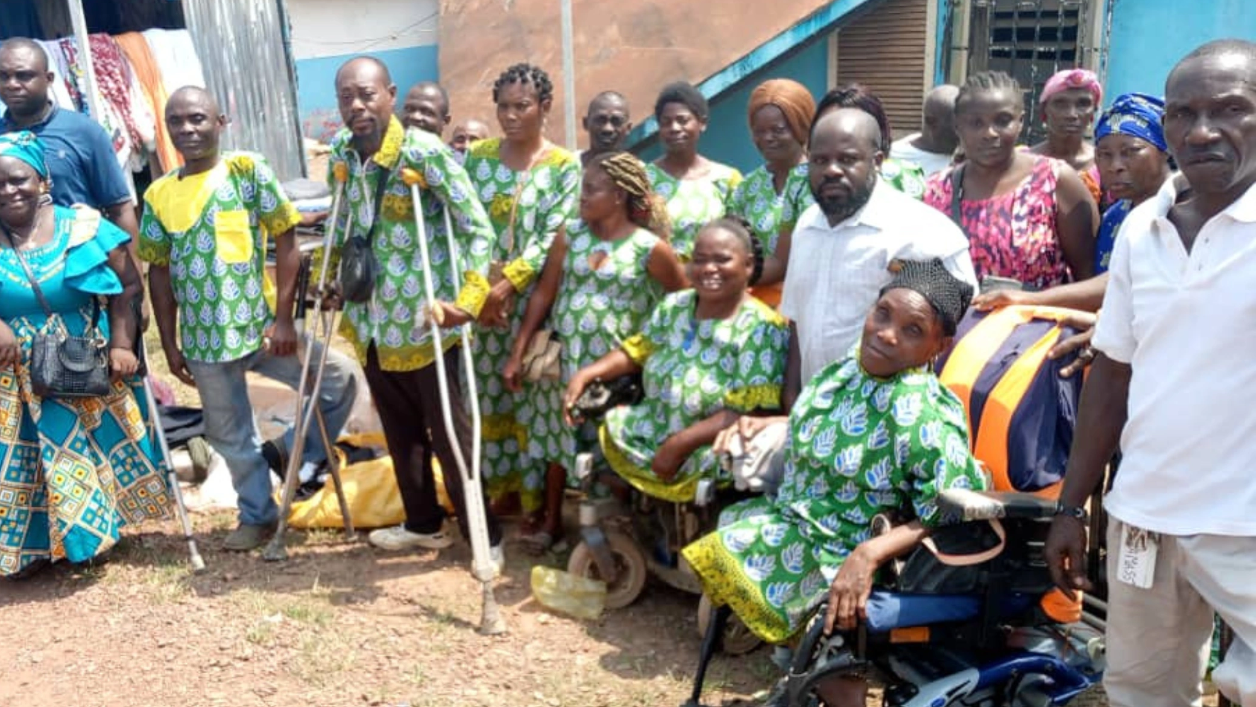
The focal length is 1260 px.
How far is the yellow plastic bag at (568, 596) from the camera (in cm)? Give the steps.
Opposite edges: (530, 583), (604, 604)
Physical size ≈ 31.0 cm
Size in pixels = √((604 − 530)² + (604 − 583)²) = 77 px
Depth = focal length × physical size / size in pixels = 1260 × 31.0 / 77 = 507.3 cm
